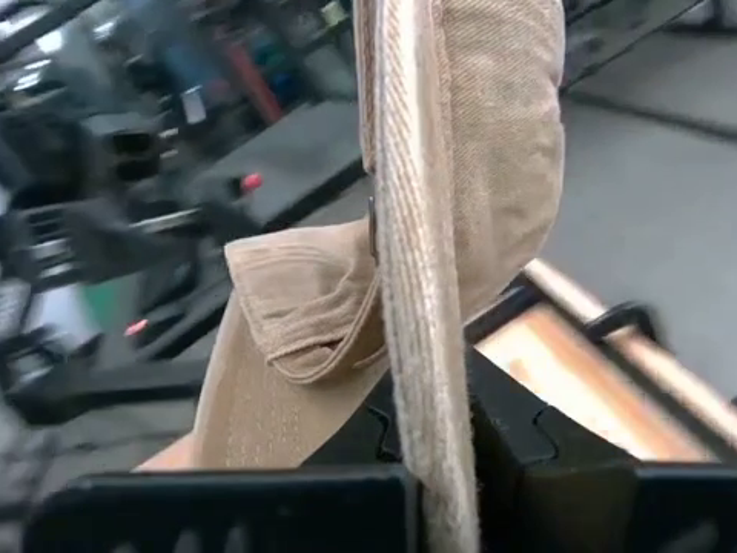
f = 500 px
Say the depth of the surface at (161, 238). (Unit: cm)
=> 41.1 centimetres
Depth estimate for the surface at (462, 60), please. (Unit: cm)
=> 10.9 centimetres
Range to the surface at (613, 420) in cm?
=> 47.0 centimetres
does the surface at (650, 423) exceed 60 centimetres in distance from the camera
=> nope
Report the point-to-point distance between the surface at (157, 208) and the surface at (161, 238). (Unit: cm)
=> 3.5 centimetres
